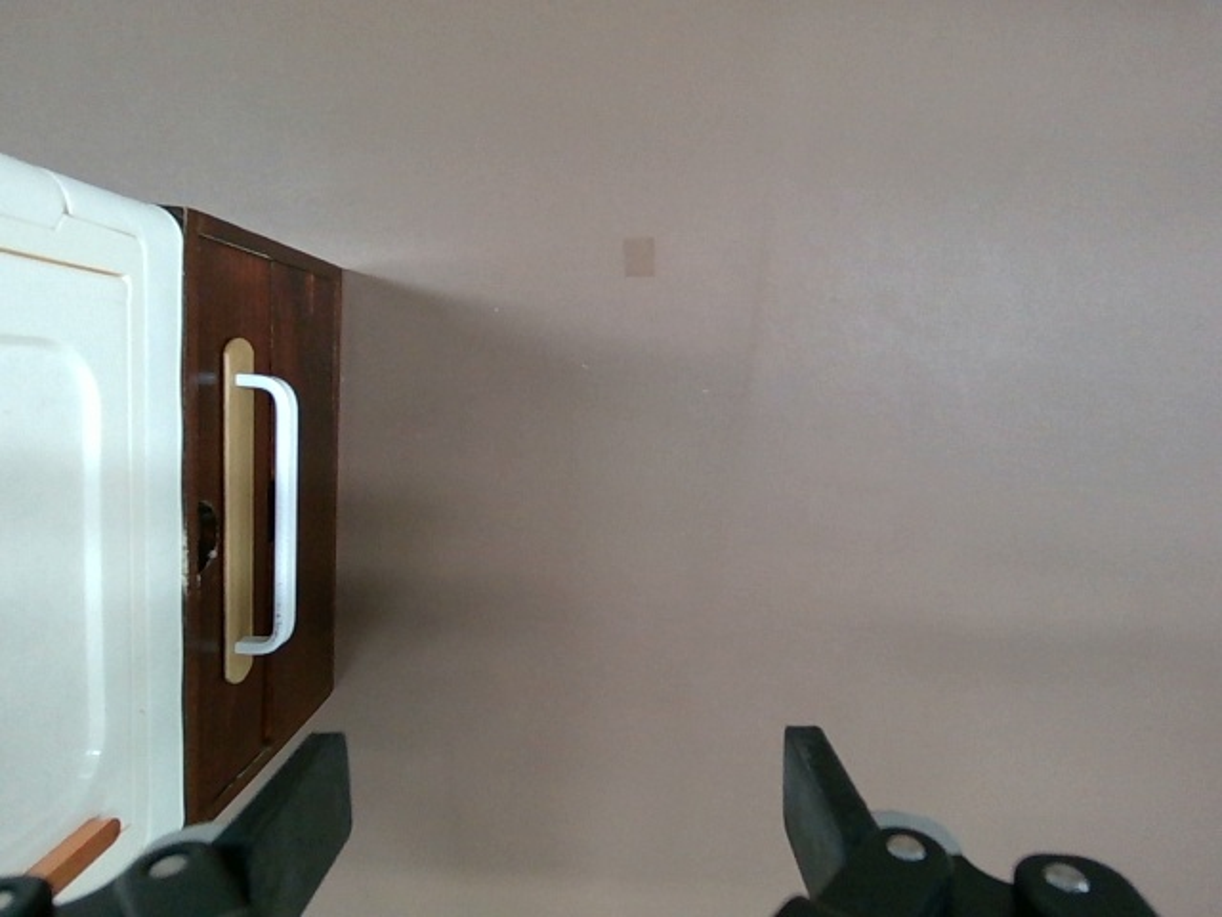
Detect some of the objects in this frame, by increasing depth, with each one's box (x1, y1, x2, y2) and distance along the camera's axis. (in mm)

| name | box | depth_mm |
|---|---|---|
| brown wooden stick | [29, 818, 120, 894] | 322 |
| white plastic tray | [0, 157, 183, 898] | 324 |
| brown wooden cabinet | [176, 210, 342, 823] | 489 |

